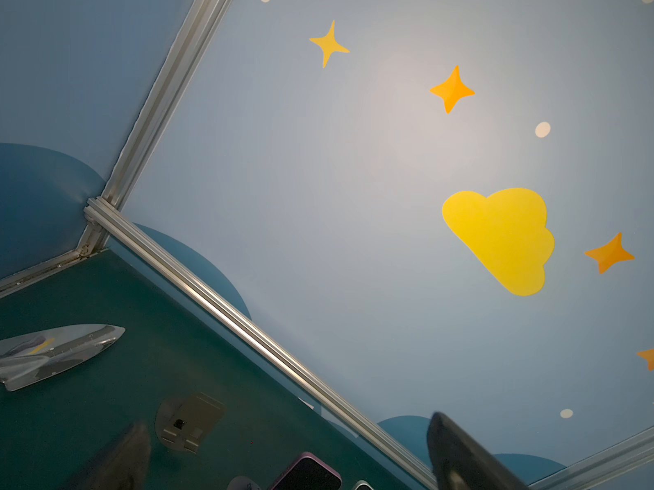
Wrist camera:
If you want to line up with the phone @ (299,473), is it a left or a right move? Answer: From what I can see, right.
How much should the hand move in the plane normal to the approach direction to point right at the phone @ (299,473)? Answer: Go 0.018 m right and 0.275 m down.
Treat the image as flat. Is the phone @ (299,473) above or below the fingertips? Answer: The phone @ (299,473) appears below the fingertips in the image.
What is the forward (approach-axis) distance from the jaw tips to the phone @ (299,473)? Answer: Approx. 0.140 m.
